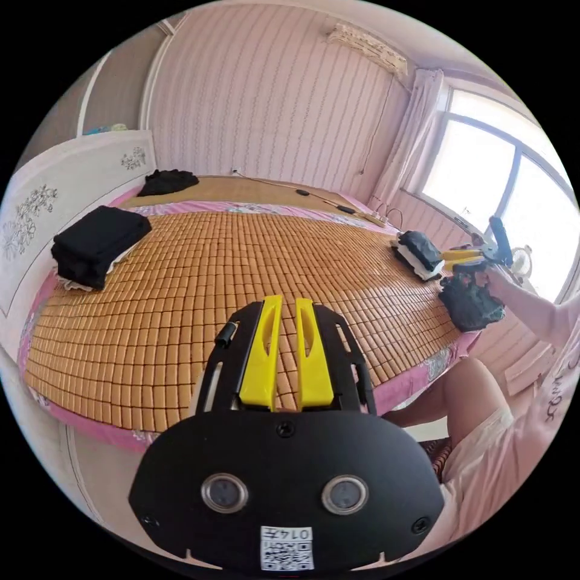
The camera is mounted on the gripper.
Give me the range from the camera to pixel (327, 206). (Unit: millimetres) approx. 1289 millimetres
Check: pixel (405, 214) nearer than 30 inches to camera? no
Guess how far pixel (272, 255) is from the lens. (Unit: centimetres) approx. 60.6 centimetres
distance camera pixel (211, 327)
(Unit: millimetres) approx. 352 millimetres
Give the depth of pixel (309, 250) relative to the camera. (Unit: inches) approx. 27.4 inches
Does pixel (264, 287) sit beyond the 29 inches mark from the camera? no
